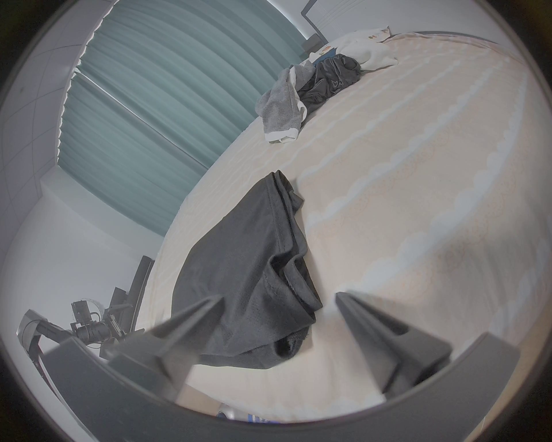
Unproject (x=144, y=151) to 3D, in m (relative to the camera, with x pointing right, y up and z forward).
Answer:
(-1.517, 0.812, 1.280)

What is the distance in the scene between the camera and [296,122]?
0.952 ft

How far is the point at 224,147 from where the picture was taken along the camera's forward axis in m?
1.483

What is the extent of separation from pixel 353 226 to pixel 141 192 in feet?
8.074

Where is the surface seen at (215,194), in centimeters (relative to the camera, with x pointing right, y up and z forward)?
(-21.6, 9.7, 51.2)

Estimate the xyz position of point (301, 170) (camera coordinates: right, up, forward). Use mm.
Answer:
(38, 75, 212)

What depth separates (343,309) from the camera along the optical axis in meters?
0.081

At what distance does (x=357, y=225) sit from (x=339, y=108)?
26.5cm

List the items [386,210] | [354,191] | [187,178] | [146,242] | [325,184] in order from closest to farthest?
1. [386,210]
2. [354,191]
3. [325,184]
4. [187,178]
5. [146,242]

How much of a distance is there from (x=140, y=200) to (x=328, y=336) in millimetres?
2565

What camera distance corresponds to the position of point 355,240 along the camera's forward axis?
0.108 metres

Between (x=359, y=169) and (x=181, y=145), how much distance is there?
72.20 inches

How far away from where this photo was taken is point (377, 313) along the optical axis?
63 millimetres

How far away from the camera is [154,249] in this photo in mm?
2035

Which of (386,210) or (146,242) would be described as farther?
(146,242)

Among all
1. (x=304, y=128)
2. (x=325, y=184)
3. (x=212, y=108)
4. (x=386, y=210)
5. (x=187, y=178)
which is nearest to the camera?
(x=386, y=210)

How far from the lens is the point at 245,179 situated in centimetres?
36.1

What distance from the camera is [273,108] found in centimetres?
30.0

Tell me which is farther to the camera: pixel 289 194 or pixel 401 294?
pixel 289 194

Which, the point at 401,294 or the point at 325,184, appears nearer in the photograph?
the point at 401,294

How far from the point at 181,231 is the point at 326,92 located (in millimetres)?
774

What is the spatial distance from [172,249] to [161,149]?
1431 millimetres

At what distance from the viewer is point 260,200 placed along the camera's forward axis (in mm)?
198
